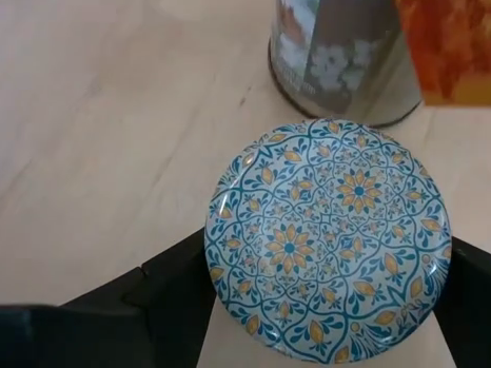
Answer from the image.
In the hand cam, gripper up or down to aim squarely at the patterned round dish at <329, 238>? Camera frame says up.
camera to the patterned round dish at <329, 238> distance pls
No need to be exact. Approximately 0.08 m.
